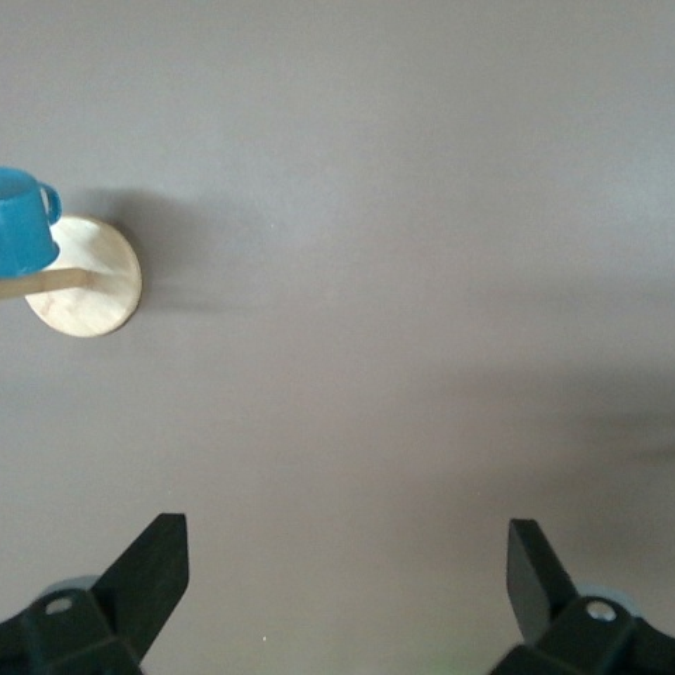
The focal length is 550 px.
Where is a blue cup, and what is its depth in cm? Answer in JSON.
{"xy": [4, 211], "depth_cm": 43.3}
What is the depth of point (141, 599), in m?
0.125
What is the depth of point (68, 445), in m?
0.637
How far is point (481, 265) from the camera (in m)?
0.584
